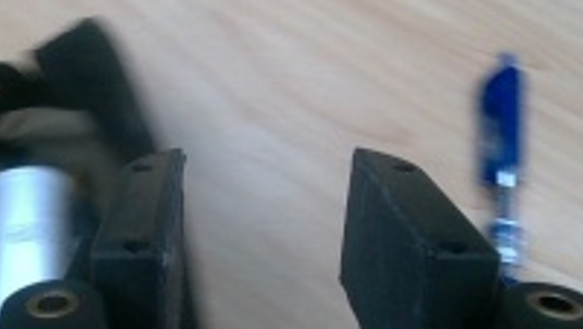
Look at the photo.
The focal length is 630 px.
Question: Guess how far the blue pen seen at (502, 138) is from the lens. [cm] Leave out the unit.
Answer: 24.5

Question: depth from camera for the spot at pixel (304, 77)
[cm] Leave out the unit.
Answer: 26.0

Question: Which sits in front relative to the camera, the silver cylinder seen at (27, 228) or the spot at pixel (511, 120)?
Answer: silver cylinder seen at (27, 228)

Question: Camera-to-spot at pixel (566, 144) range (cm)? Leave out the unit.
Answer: 25.4

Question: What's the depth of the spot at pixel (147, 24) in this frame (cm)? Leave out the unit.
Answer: 26.8

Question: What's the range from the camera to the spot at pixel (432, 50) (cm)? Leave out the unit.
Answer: 27.1

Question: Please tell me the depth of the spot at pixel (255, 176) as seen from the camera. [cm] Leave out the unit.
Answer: 23.8

